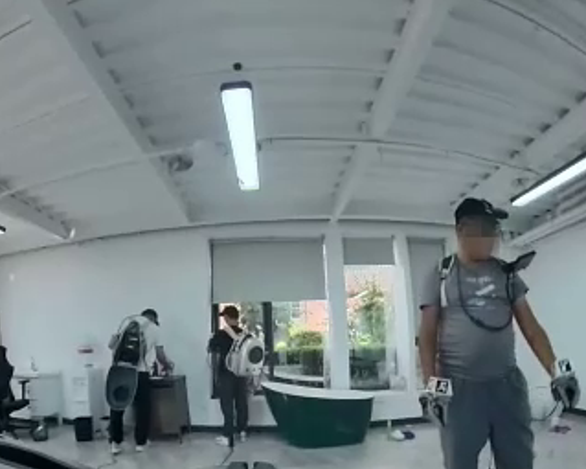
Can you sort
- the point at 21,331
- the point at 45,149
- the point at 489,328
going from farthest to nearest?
the point at 21,331, the point at 45,149, the point at 489,328

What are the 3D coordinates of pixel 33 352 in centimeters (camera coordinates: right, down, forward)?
(-386.0, 146.9, 279.9)

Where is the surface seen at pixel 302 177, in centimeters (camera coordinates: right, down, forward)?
(10.6, -63.8, 324.8)

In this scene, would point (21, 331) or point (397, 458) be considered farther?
point (21, 331)

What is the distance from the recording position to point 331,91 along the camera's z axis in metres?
2.165

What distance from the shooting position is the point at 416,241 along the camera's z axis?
4114mm

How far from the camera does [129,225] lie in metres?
3.484

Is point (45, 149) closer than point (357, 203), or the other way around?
point (45, 149)

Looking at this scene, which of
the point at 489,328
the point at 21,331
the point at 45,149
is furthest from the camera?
the point at 21,331

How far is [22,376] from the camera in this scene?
220.8cm

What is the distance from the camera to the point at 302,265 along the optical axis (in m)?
3.820

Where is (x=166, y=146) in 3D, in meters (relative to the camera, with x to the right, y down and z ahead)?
(-1.122, -0.863, 2.475)

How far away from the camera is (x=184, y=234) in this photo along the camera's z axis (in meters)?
3.675

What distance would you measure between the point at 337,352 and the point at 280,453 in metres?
1.519

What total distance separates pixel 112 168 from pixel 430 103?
9.598 feet

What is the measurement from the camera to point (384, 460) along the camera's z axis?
2.034m

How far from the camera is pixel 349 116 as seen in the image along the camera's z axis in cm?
243.3

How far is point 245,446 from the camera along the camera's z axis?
237.8 centimetres

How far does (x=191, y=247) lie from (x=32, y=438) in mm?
3239

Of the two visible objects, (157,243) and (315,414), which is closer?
(315,414)

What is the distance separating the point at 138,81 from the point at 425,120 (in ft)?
7.432

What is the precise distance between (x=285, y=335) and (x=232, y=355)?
1035mm

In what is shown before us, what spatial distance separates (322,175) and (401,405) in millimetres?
3049
